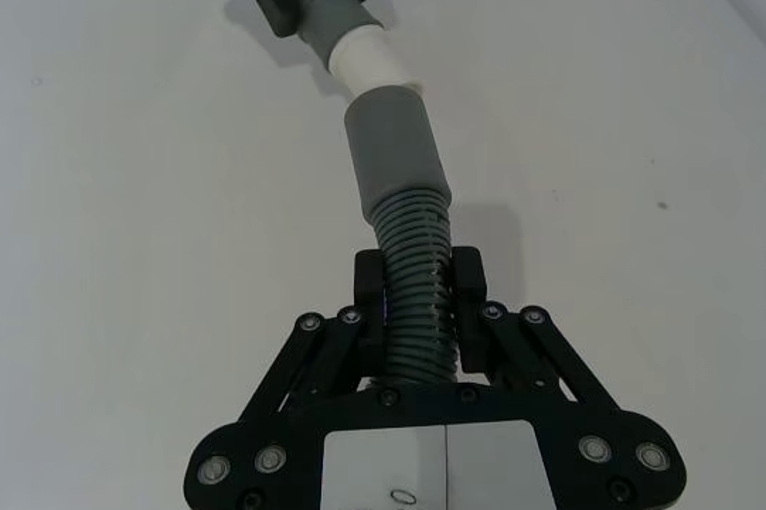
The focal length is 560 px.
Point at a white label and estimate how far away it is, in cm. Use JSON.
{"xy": [445, 493], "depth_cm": 10.0}
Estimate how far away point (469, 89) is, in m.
0.338
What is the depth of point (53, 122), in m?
0.324
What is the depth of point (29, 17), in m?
0.363
